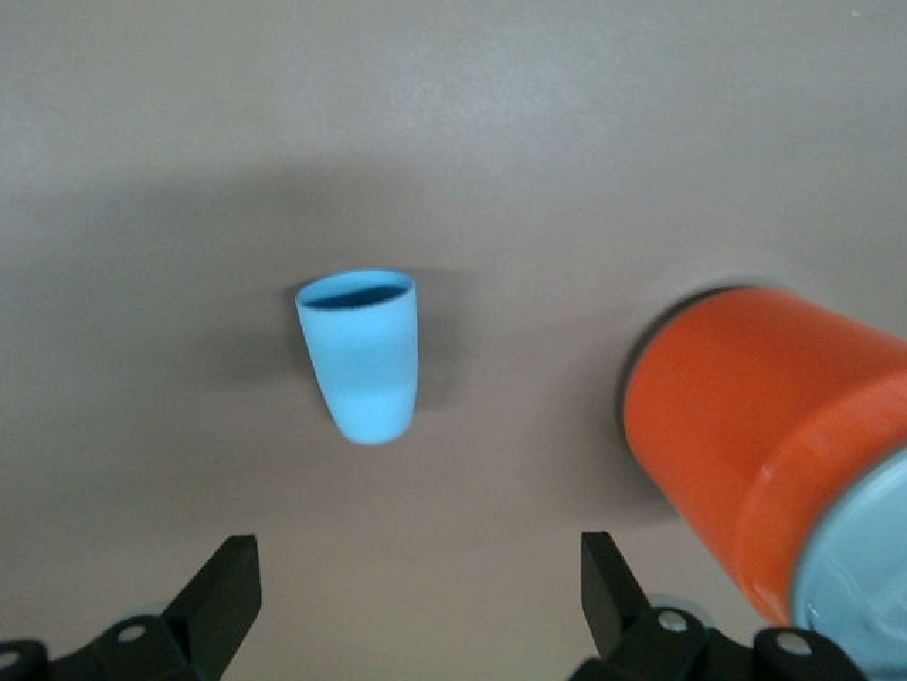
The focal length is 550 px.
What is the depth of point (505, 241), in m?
0.379
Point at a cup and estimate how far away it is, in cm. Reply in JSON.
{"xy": [362, 356], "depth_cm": 33.8}
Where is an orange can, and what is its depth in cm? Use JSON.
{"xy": [765, 427], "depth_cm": 29.5}
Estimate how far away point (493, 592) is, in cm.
49.1
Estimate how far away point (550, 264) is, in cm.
38.8
